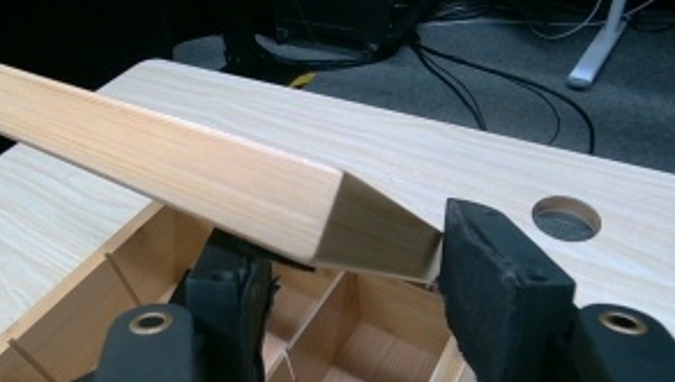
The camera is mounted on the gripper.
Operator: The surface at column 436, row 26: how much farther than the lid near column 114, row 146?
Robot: 182.3 cm
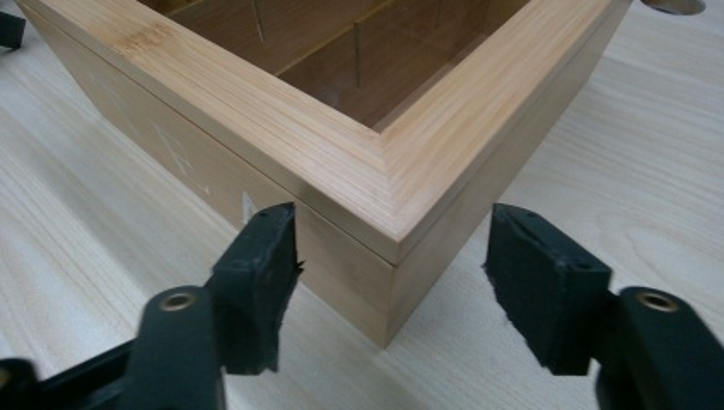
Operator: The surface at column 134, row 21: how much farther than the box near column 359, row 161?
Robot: 2.9 cm
